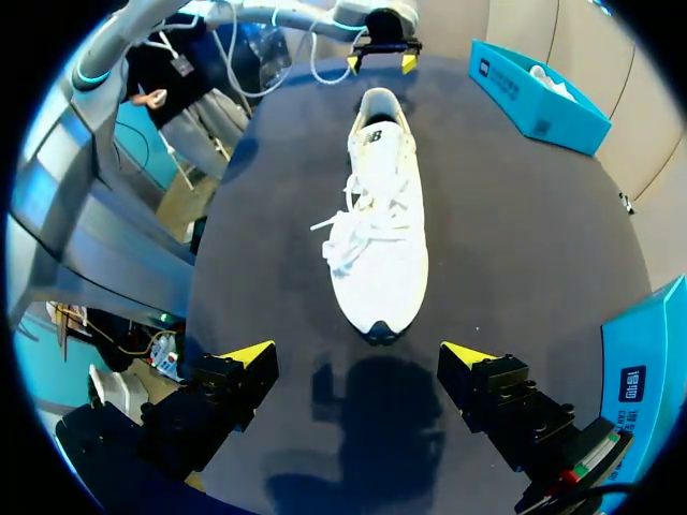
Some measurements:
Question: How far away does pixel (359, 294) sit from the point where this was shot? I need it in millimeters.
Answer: 191 millimeters

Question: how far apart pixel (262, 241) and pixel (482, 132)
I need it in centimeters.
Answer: 44.8 centimeters

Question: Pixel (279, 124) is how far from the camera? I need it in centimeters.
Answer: 41.3 centimeters

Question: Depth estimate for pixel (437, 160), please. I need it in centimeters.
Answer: 32.0 centimeters

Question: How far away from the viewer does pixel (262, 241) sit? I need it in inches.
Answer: 11.7 inches

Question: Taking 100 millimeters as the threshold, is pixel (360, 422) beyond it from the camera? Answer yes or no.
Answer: Yes

